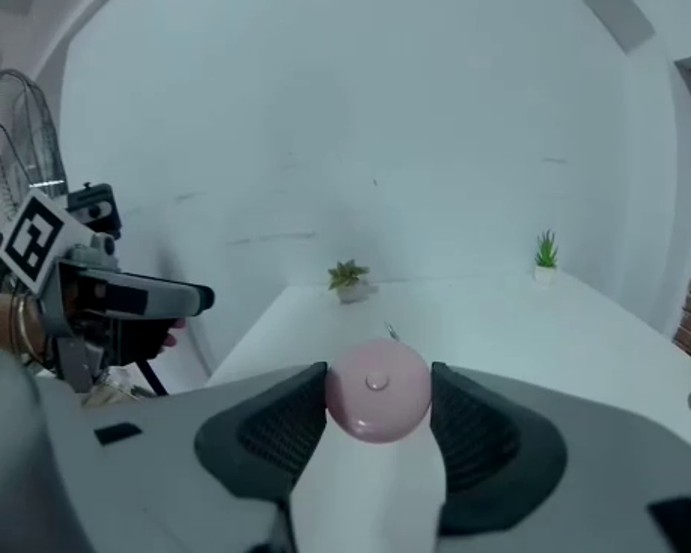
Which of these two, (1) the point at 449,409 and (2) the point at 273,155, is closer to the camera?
(1) the point at 449,409

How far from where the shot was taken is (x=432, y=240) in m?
0.519

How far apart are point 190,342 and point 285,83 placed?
3.041 ft

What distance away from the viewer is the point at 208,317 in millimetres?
744

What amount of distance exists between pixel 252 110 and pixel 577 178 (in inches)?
33.99

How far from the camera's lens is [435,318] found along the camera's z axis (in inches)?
16.03

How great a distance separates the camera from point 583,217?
409 mm

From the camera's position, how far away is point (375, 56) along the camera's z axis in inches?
14.90

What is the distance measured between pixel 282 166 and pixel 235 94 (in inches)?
9.49

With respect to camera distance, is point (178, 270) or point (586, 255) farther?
point (178, 270)

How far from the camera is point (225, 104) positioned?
47.6 cm

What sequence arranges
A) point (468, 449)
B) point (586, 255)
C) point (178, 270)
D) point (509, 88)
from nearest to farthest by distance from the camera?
point (468, 449)
point (509, 88)
point (586, 255)
point (178, 270)

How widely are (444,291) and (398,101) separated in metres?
0.451

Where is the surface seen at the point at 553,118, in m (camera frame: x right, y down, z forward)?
(0.499, -0.386, 0.339)

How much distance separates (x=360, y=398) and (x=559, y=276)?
64.8cm

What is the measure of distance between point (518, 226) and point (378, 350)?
569 mm

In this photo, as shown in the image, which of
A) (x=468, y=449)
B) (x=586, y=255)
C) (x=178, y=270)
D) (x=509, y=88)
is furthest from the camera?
(x=178, y=270)

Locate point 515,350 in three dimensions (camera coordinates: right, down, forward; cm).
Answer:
(25.7, 12.1, 28.8)

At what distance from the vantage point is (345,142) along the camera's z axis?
470 millimetres

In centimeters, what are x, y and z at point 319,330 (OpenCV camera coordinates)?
(-4.9, 10.3, 43.4)

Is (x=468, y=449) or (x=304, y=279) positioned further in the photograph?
(x=304, y=279)

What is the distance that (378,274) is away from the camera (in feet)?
1.898

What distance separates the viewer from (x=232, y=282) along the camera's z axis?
0.668m
